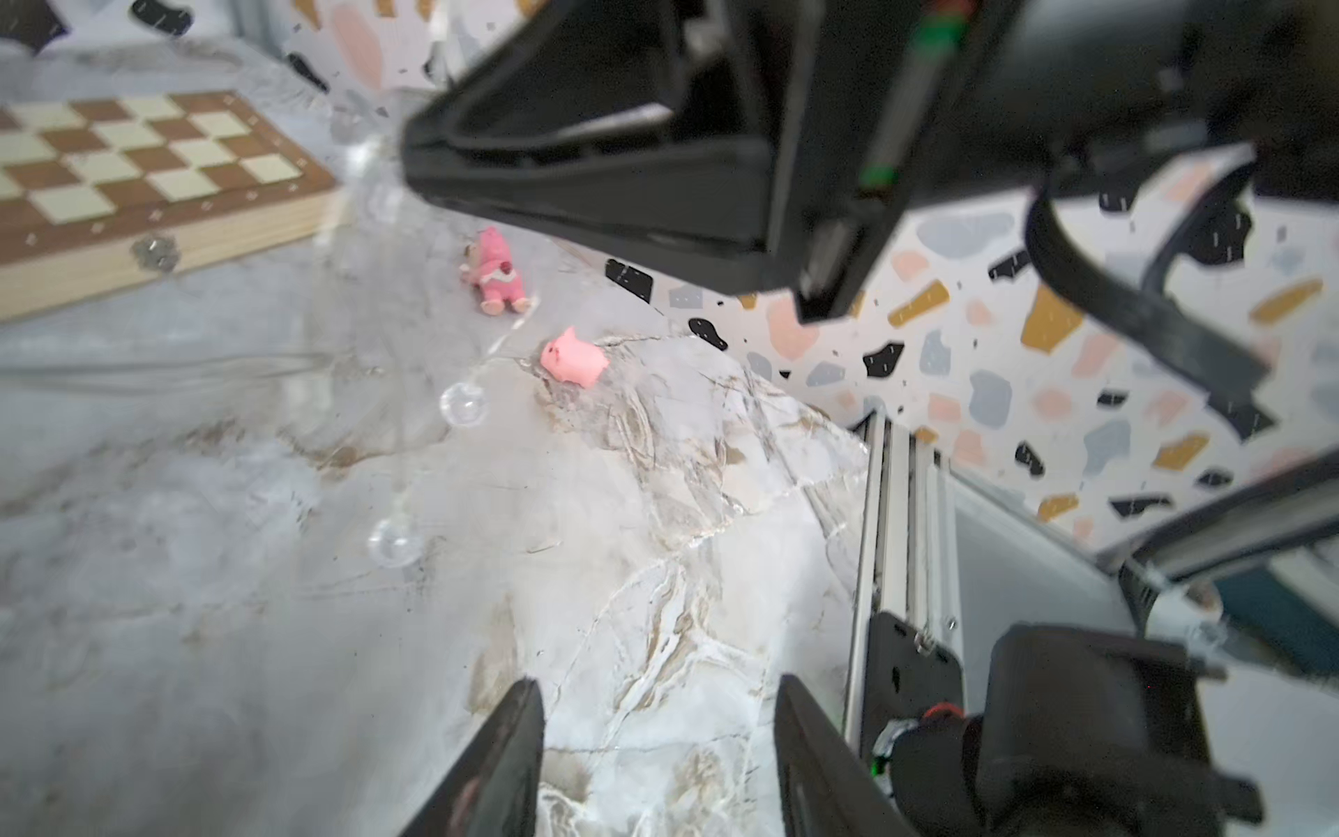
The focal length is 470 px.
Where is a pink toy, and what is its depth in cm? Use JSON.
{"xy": [574, 358], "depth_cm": 34.1}
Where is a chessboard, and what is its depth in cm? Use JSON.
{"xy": [118, 172], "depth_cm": 26.9}
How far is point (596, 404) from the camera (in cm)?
35.4
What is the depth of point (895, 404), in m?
0.473
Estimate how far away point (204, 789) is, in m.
0.175
